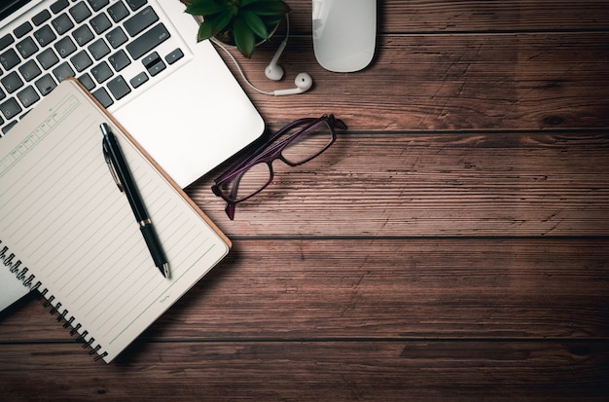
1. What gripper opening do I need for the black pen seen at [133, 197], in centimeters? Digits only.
1.0
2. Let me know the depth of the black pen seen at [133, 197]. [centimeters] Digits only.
55.0
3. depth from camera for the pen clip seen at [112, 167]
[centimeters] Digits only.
55.1
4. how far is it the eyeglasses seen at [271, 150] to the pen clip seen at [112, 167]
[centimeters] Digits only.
13.7
